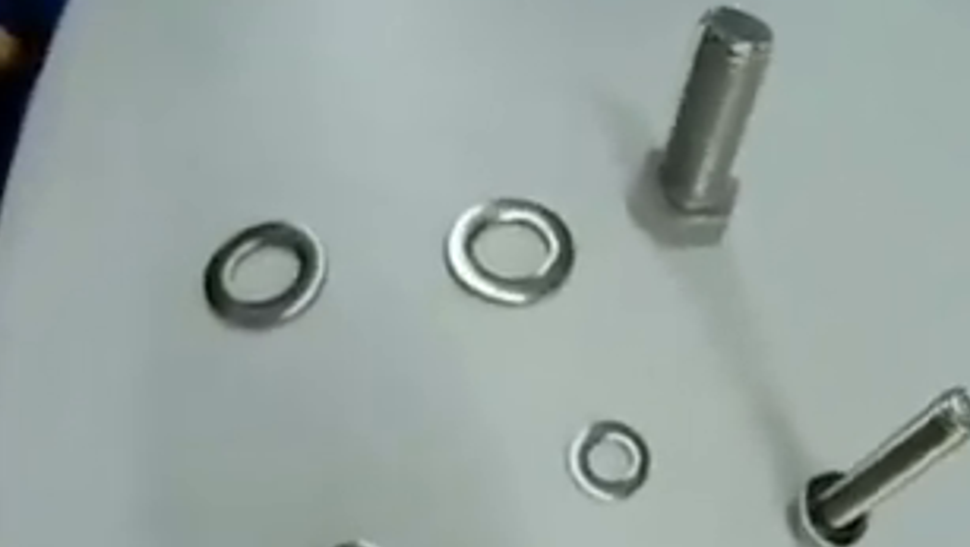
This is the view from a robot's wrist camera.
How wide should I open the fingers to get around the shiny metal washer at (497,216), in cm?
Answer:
approx. 4cm
